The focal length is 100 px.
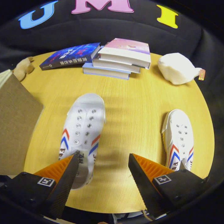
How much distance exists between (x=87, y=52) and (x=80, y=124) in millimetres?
308

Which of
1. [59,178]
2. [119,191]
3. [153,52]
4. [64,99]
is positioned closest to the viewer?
[59,178]

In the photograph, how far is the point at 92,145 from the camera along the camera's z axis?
15.7cm

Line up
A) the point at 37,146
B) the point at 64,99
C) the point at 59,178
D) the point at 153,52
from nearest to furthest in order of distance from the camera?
the point at 59,178, the point at 37,146, the point at 64,99, the point at 153,52

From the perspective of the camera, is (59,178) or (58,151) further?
(58,151)

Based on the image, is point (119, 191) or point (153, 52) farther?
point (153, 52)

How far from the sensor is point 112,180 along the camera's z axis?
176 mm

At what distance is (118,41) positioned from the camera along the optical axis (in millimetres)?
345

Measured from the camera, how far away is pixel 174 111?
0.23 meters

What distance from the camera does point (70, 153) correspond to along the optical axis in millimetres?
147

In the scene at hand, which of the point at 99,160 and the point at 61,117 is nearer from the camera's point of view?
the point at 99,160

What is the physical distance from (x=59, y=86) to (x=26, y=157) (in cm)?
28.5

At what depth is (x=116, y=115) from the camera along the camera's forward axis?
0.26 meters

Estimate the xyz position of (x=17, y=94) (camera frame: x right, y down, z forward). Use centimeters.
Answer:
(-20.8, -4.9, 15.2)

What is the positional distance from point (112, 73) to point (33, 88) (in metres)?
0.32

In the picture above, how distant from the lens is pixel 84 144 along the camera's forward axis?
157 millimetres

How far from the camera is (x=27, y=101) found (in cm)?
19.1

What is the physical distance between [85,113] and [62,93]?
0.562ft

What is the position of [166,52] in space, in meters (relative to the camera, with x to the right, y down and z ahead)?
(0.411, -0.503, 0.548)

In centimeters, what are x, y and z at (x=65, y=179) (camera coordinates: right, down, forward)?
(-4.7, 7.9, 7.4)

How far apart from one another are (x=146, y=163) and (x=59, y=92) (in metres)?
0.32

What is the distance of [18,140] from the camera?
0.17 metres

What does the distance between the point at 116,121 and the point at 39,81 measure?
0.37 meters
